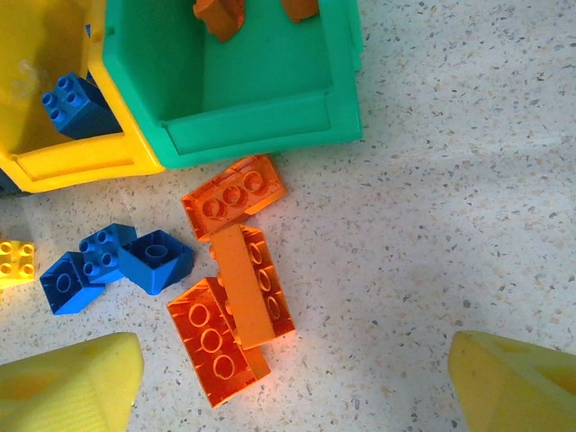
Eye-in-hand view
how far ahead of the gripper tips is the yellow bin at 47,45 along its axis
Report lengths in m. 0.229 meters along the approach axis.
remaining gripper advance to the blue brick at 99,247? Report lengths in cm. Around 13.4 centimeters forward.
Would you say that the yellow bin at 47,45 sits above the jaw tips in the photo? Yes.
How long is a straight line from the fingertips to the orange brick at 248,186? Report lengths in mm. Roughly 139 millimeters.
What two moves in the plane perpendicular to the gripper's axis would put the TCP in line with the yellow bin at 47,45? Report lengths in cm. The in-plane displacement from the gripper axis to the yellow bin at 47,45 amounts to 18.8 centimeters to the left and 7.4 centimeters up.
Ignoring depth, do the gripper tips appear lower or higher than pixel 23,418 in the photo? The gripper tips are higher in the photo.
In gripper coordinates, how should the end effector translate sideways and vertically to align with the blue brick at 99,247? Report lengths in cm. It's 13.0 centimeters to the left and 4.9 centimeters down in the gripper's frame.
